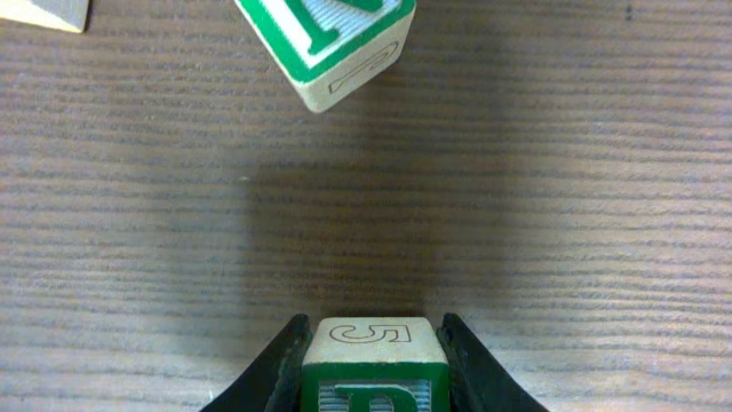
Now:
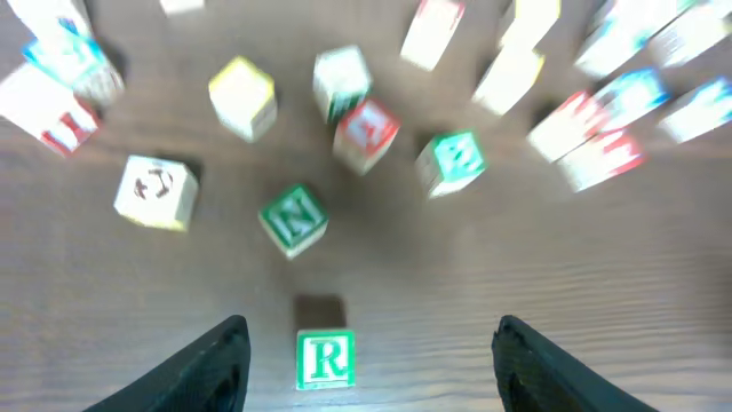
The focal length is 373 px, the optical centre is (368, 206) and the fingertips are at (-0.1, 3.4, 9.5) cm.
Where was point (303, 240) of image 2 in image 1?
[346, 57]
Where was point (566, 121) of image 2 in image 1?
out of view
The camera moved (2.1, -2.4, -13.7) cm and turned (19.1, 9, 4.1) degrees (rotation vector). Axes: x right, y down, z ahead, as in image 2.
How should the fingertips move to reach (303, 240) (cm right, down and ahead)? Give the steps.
Match in image 1: (346, 57)
Lens distortion: small
With the camera's turn undone = (346, 57) rotated by (-19.1, -9, -4.1) degrees = (284, 191)
Parallax in y = 191 - 240 = -49 px
Pixels from centre = 191 - 206 = -15 px
Depth = (focal length * move down - pixels from centre * move ahead) / parallax = (373 * (-2.4) - (-15) * (-13.7)) / (-49) = (-895.2 - 205.5) / (-49) = -1100.7 / (-49) = 22.5 cm
Right of the camera = (x - centre x) * depth / focal length = (303 - 368) * 22.5 / 373 = -3.9 cm
Down from the camera = (y - centre y) * depth / focal length = (240 - 206) * 22.5 / 373 = 2.1 cm
From the fingertips = (right, down, depth) - fingertips = (-3.9, 2.1, 22.5) - (-0.1, 3.4, 9.5) = (-3.8, -1.3, 13.0) cm
If I closed now, would that point be between the fingertips? no
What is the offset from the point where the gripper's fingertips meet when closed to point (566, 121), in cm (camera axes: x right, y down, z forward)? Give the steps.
Match in image 1: out of view, so can't triangulate
Depth ~ 26.7 cm
Right of the camera = (x - centre x) * depth / focal length = (566 - 368) * 26.7 / 373 = 14.2 cm
Down from the camera = (y - centre y) * depth / focal length = (121 - 206) * 26.7 / 373 = -6.1 cm
From the fingertips = (right, down, depth) - fingertips = (14.2, -6.1, 26.7) - (-0.1, 3.4, 9.5) = (14.3, -9.5, 17.2) cm
If I closed now, would that point be between the fingertips? no
